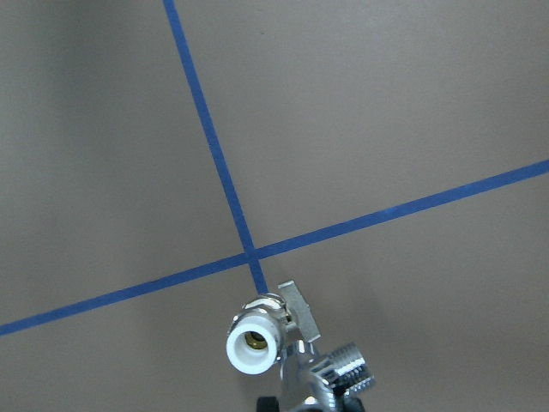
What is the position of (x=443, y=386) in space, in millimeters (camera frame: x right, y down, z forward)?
(141, 152, 329)

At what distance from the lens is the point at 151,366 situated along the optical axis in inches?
14.50

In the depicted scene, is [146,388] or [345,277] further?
[146,388]

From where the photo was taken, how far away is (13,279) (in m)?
0.39

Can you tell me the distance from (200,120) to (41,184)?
17.1cm

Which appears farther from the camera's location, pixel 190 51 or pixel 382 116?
pixel 190 51

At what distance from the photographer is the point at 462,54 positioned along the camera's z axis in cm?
32.6

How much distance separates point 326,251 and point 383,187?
73 mm

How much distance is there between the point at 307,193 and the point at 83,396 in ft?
0.95

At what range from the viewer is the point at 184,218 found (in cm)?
36.3

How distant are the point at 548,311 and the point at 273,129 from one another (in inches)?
10.68

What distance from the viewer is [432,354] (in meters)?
0.33

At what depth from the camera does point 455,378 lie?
32.8cm

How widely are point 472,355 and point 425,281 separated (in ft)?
0.23

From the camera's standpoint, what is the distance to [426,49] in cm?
33.0

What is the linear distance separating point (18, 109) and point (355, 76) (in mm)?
326

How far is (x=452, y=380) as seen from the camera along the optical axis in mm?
328

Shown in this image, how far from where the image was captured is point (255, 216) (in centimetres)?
35.3

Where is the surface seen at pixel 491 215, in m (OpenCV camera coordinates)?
(0.178, 0.009, 0.323)

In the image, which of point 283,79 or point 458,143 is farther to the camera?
point 283,79

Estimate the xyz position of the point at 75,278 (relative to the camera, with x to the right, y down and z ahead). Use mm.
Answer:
(-191, 71, 380)
